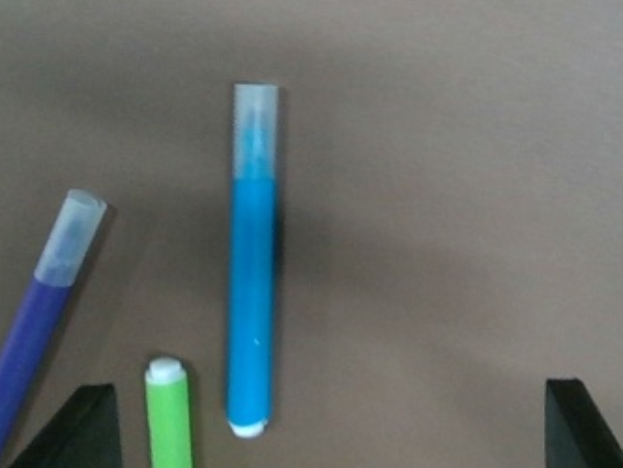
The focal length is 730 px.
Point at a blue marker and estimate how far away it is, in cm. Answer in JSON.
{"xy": [253, 190], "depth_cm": 26.1}
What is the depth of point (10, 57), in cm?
28.2
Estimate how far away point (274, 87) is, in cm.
26.4
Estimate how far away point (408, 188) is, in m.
0.265
